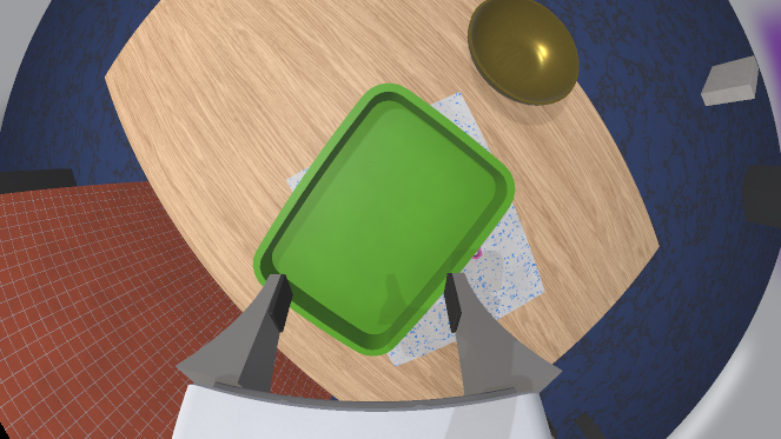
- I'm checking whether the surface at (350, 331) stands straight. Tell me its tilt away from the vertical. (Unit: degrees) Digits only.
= 2
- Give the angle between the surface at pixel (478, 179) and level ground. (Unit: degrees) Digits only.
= 0
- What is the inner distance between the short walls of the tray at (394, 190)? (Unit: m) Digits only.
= 0.22
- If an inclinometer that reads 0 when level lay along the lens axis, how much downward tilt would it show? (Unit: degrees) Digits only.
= 81
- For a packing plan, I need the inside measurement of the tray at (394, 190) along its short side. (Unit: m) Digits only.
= 0.15
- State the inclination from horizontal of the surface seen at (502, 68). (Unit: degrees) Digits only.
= 1
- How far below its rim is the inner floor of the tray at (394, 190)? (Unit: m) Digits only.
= 0.03
